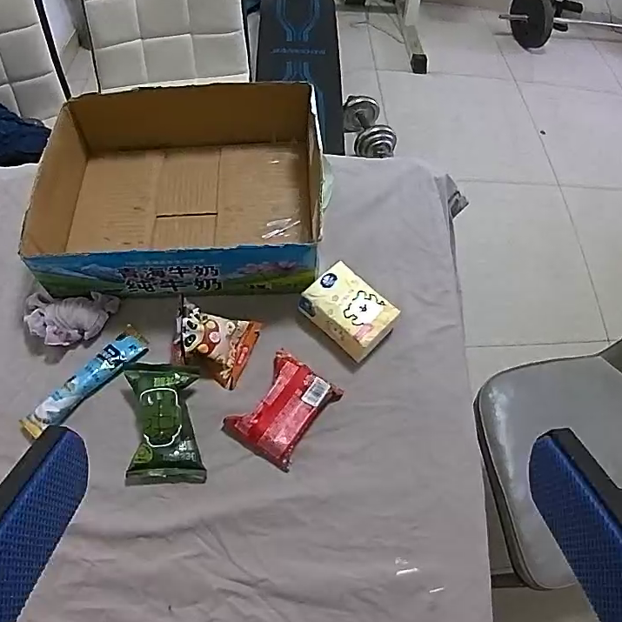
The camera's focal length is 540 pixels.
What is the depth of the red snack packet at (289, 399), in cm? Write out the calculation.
Physical span ≈ 10.0 cm
Opposite edges: (252, 448), (311, 371)
Span in the image = √((311 - 252)² + (448 - 371)²) = 97 px
Distance from the camera = focal length · physical span / span in the image = 540 · 10.0 / 97 = 55.7 cm
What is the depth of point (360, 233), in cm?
67.7
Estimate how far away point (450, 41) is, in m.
2.140
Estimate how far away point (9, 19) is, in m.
1.020
